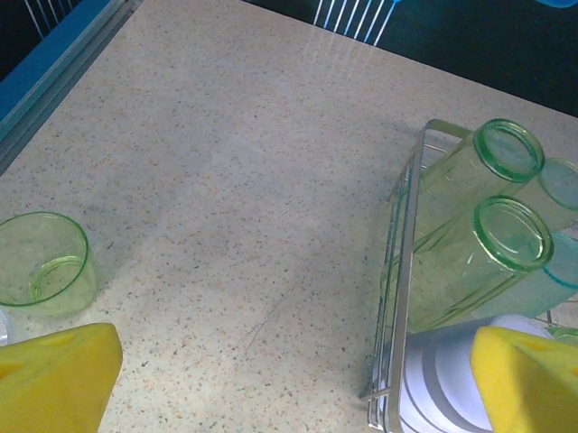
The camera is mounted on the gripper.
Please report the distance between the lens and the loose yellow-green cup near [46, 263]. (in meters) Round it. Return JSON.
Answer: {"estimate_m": 0.32}
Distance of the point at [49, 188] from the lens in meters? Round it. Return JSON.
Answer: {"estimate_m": 0.36}
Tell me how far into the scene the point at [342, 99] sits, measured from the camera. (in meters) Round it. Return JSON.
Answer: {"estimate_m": 0.52}
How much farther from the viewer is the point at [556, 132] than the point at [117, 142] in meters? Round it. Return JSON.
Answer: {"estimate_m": 0.20}
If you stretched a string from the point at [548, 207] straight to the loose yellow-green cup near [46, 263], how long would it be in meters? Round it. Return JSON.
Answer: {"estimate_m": 0.46}
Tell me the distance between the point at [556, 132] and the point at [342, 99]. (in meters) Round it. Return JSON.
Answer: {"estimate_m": 0.39}
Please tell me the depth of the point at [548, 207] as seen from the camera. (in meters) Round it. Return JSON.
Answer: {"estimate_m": 0.32}
